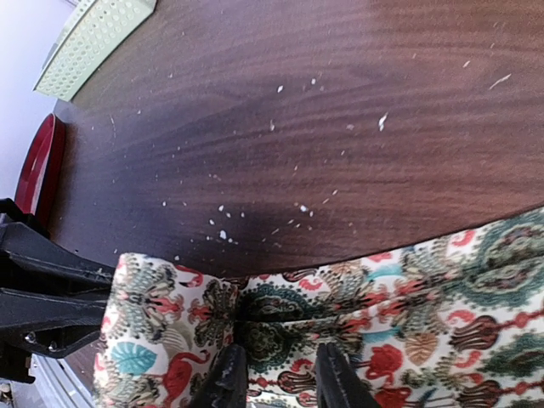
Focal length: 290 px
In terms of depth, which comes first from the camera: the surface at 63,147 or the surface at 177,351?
the surface at 177,351

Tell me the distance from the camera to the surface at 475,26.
roughly 10.8 cm

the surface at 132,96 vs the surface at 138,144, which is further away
the surface at 132,96

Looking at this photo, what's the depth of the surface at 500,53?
roughly 10.0 cm

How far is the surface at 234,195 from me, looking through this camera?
roughly 16.1 cm

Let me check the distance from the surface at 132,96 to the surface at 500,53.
roughly 31.7 cm

